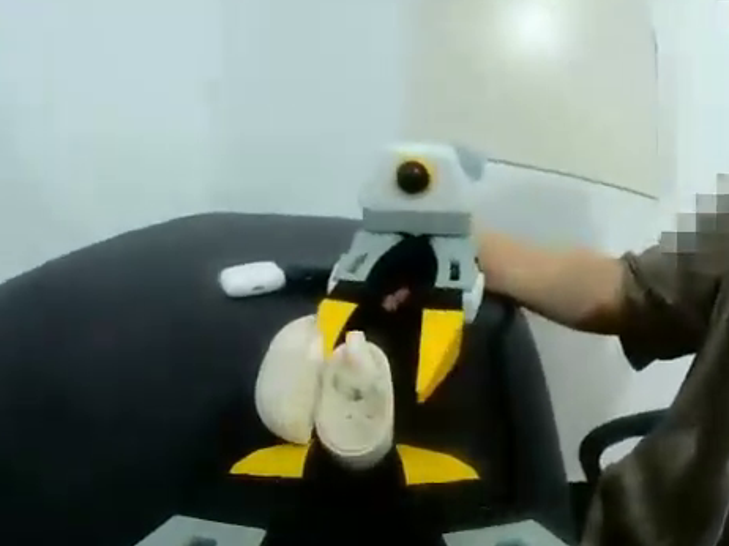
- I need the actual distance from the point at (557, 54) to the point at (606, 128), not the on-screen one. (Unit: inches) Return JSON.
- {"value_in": 6.9}
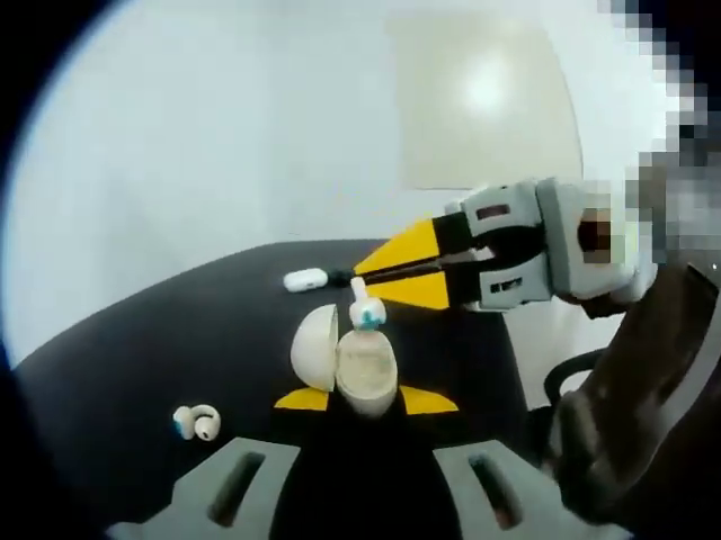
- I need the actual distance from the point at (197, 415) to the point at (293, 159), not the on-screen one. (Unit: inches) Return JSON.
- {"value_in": 30.8}
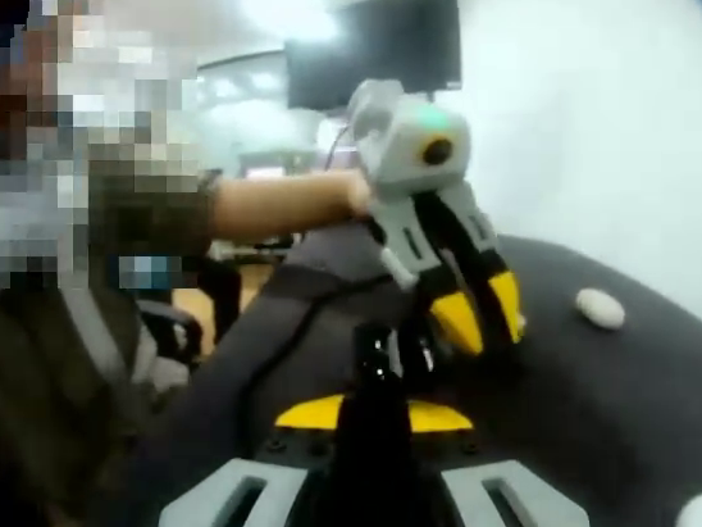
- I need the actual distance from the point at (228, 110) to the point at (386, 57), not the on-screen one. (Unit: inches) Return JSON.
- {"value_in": 95.8}
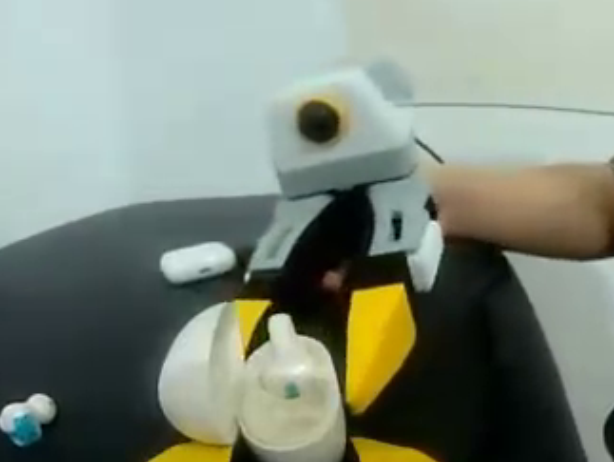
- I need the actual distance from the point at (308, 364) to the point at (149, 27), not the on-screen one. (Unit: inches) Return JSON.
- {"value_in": 32.1}
